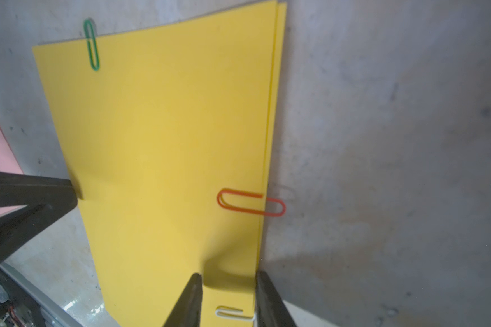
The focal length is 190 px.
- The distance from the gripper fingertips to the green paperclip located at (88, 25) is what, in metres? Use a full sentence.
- The distance from the fingertips to the green paperclip located at (88, 25) is 0.135 metres.
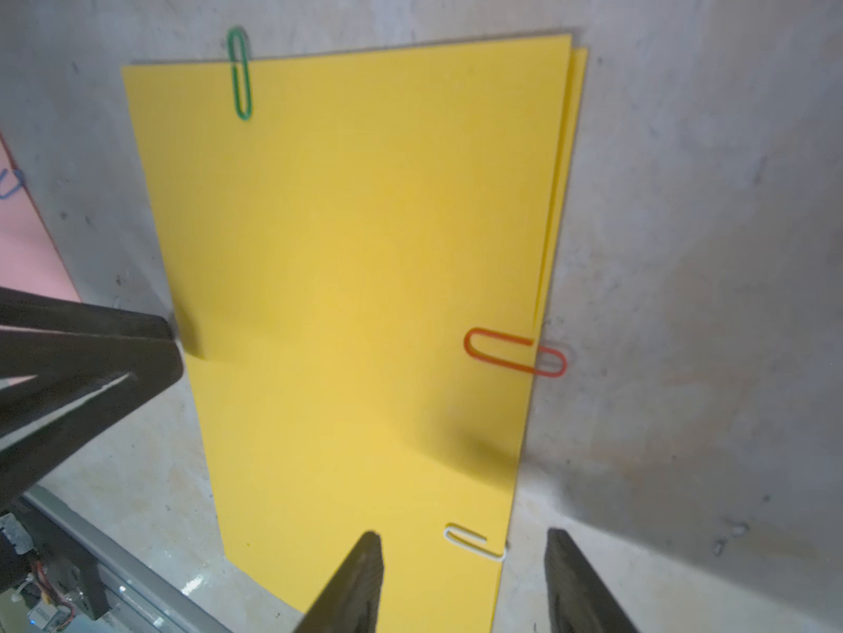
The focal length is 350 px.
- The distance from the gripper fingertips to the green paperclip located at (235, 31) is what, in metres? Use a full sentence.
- The distance from the fingertips to the green paperclip located at (235, 31) is 0.145 metres.
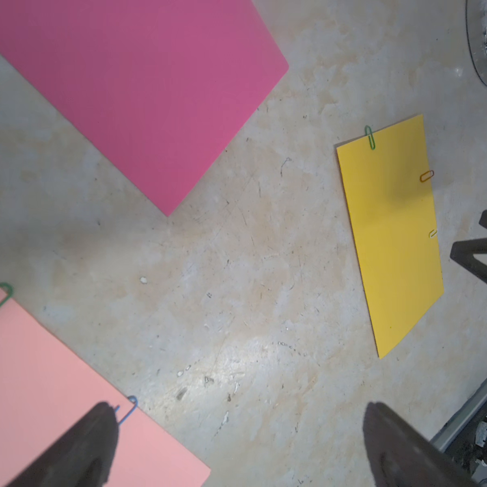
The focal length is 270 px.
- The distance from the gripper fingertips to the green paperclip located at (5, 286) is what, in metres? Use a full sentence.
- The distance from the fingertips to the green paperclip located at (5, 286) is 0.121 metres.
